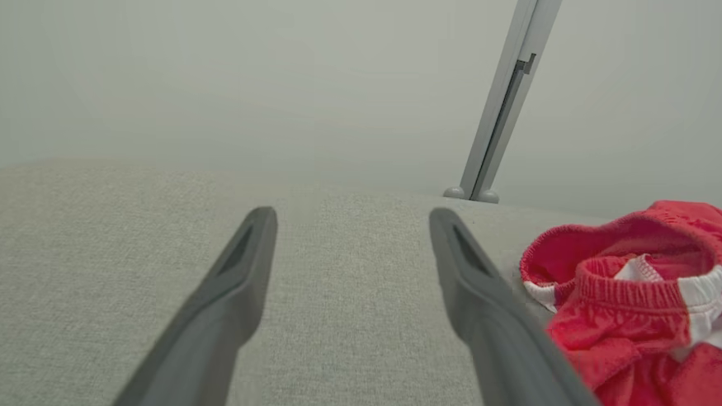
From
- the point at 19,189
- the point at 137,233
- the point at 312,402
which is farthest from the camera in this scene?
the point at 19,189

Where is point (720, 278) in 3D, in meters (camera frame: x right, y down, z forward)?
(0.175, 0.037, 0.189)

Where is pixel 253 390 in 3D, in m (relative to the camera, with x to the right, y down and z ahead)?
(-0.060, 0.104, 0.225)

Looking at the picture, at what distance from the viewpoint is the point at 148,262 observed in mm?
302

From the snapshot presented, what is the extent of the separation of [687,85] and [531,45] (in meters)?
0.29

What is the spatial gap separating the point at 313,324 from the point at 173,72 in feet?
1.88

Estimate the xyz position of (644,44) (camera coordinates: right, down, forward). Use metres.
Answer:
(0.470, -0.262, 0.644)

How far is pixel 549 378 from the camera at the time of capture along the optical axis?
61 millimetres

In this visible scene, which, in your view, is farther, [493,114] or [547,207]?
[547,207]

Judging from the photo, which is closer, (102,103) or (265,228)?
(265,228)

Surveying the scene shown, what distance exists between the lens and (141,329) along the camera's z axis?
0.25 metres

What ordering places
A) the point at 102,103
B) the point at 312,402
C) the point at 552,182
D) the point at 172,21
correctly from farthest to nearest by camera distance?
the point at 552,182 > the point at 102,103 > the point at 172,21 > the point at 312,402

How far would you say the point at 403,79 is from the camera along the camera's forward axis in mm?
672

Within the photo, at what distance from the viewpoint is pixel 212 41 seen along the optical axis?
25.24 inches

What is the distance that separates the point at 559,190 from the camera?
0.79 metres

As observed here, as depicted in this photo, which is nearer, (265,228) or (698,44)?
(265,228)

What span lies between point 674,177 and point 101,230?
3.070 feet

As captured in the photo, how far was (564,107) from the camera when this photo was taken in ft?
2.30

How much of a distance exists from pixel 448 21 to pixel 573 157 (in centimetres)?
35.4

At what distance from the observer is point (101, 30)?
2.074 ft

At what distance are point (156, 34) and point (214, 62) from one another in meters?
0.10

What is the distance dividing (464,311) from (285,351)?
0.19 metres

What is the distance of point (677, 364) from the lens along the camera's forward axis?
0.21 metres
